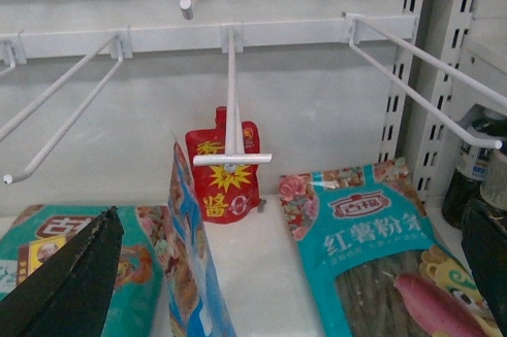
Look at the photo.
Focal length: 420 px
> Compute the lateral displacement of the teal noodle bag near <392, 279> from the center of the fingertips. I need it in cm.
Right 14.5 cm
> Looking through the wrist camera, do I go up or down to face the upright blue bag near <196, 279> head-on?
Down
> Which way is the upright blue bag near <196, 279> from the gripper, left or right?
Left
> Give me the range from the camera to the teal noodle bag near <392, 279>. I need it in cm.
44.4 cm
